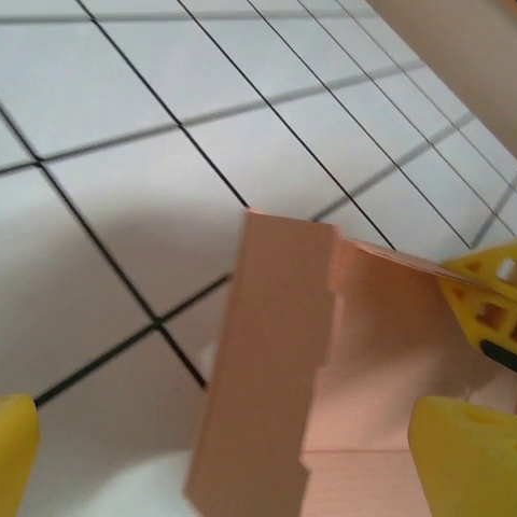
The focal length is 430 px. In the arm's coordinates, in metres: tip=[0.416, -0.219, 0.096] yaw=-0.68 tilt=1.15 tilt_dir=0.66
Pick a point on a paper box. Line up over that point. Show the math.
Paper box: pixel (297, 366)
Spot straight below the gripper: (114, 476)
Offset right in the image ≈ 0.022 m
Offset up in the image ≈ 0.017 m
Image right, in the arm's axes = (cos(yaw), sin(yaw)) = (cos(-0.68), sin(-0.68)) = (0.778, -0.629)
Image up, in the arm's axes = (-sin(yaw), cos(yaw)) = (0.629, 0.778)
Move = offset right × image right + offset up × image up = 0.022 × (0.778, -0.629) + 0.017 × (0.629, 0.778) = (0.028, -0.001) m
Goal = tip + move = (0.416, -0.219) + (0.028, -0.001) = (0.444, -0.220) m
Distance to move = √(0.028² + (-0.001)²) = 0.028 m
Lined up to begin with (within 0.02 m)? 0.028 ≥ 0.02, so no
